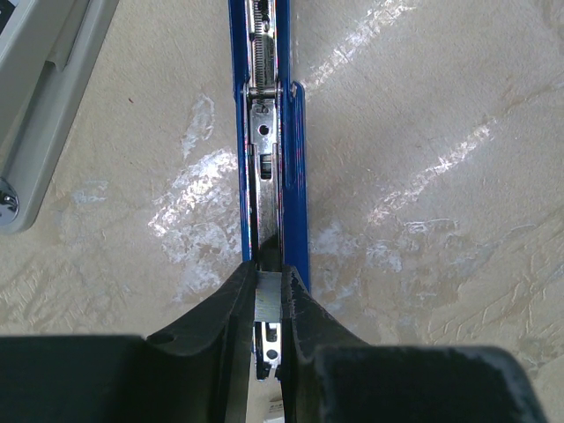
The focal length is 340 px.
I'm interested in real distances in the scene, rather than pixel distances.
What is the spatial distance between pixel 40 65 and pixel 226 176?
0.095 metres

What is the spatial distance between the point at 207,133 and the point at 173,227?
0.181 feet

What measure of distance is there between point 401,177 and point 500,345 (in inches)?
4.33

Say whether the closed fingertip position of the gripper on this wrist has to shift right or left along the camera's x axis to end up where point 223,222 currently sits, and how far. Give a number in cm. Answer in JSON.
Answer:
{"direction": "left", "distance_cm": 2.6}

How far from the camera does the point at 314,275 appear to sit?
0.188 m

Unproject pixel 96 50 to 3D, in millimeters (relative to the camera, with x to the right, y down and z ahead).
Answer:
(-94, -80, 167)

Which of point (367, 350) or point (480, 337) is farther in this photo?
point (480, 337)

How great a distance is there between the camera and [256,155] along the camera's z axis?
14.8 centimetres

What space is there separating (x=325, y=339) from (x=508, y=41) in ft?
0.515

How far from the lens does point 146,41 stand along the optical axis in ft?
0.543

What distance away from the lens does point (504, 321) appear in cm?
18.3

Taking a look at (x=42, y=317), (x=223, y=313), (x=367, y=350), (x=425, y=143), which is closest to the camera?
(x=367, y=350)

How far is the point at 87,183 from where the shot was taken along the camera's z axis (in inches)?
7.38

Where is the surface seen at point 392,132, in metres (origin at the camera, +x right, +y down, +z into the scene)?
(0.050, -0.039, 0.165)

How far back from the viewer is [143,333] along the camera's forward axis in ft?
0.685

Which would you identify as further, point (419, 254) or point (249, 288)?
point (419, 254)

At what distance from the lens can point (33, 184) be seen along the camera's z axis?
0.184 metres

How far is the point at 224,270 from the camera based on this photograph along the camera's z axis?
0.192 meters

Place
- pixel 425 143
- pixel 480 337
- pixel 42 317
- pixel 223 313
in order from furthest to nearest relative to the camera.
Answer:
1. pixel 42 317
2. pixel 480 337
3. pixel 425 143
4. pixel 223 313

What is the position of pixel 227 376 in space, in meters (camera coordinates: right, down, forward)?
(-0.012, 0.033, 0.069)

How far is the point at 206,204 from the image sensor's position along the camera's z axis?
183 millimetres

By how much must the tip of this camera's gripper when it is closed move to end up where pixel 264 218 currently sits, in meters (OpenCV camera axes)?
(-0.002, -0.022, 0.006)

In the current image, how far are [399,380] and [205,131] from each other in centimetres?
16.2

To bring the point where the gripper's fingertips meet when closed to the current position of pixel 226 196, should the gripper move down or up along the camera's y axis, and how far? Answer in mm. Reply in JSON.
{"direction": "up", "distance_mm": 34}

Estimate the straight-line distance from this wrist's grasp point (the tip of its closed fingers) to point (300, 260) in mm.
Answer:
33

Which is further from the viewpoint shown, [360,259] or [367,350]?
[360,259]

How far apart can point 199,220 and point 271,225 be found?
0.051 metres
